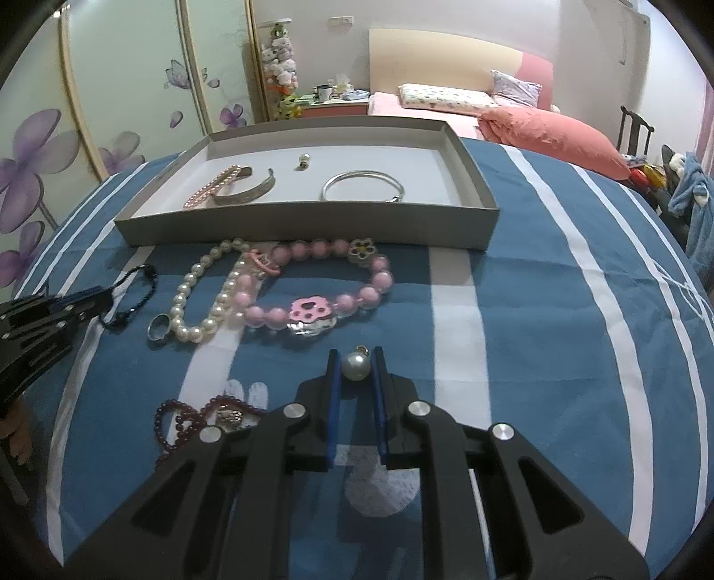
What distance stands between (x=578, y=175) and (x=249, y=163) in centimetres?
46.4

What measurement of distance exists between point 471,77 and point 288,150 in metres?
2.066

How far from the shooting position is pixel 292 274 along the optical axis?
169mm

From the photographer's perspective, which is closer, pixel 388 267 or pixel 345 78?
pixel 388 267

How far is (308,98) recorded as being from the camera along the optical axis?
1615 millimetres

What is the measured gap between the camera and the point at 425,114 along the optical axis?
1327 mm

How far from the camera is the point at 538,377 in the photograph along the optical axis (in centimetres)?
11.7

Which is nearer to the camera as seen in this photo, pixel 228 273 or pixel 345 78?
pixel 228 273

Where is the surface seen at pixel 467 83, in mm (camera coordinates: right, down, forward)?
(842, -1567, 1496)

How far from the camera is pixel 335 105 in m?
1.570

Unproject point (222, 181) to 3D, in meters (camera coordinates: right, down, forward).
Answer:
(-0.138, -0.114, 0.245)

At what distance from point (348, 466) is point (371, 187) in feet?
0.696

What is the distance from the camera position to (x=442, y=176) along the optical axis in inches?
9.63

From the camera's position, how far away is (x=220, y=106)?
127.9 centimetres

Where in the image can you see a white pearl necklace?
[201, 304]

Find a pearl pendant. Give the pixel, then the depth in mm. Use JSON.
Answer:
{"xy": [356, 366], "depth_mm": 118}

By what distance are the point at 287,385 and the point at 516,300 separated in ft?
0.463

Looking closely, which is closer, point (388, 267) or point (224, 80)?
point (388, 267)

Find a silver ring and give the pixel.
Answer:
(159, 330)

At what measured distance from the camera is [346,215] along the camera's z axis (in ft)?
0.538
